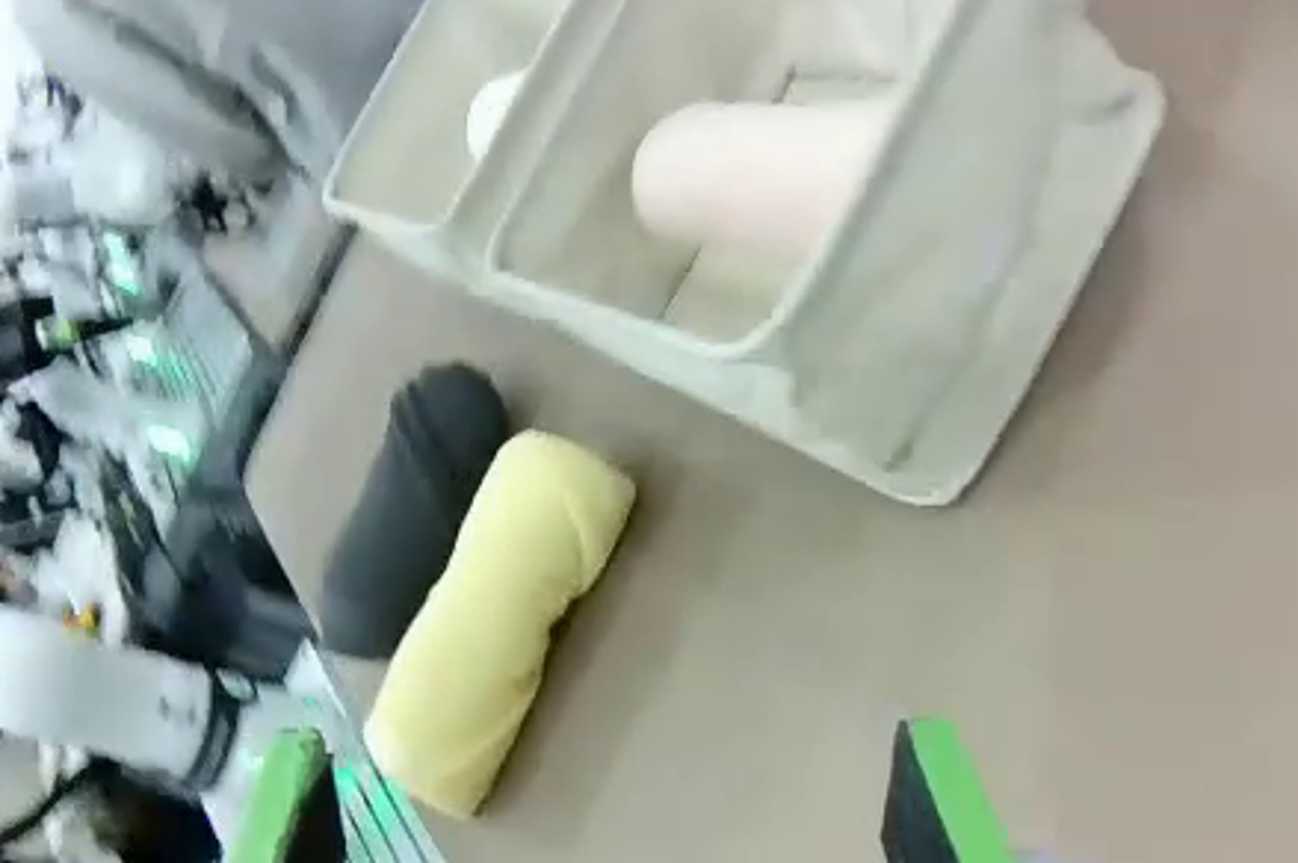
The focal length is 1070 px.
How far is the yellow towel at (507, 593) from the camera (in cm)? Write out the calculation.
True span ~ 21.0 cm
Endpoints: (407, 790), (581, 451)
Span in the image = sqrt((581 - 407)**2 + (790 - 451)**2) = 381 px
Distance = focal length * true span / span in the image = 1070 * 21.0 / 381 = 59.0 cm
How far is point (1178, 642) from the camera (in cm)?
33.5
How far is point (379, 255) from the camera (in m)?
1.07
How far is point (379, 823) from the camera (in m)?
0.97
